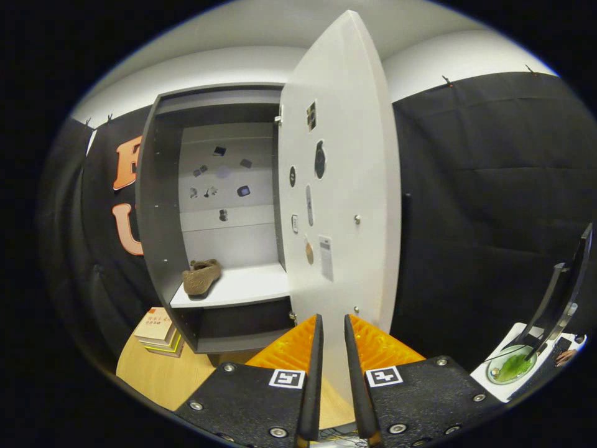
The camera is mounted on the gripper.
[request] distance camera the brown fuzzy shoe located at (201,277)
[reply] 443 mm
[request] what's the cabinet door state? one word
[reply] Open
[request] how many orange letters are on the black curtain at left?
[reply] Two orange letters are visible on the black curtain.
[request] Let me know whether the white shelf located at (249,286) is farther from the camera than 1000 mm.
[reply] no
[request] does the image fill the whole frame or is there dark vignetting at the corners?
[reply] The corners are black because the fisheye view only covers a rounded area of the frame.
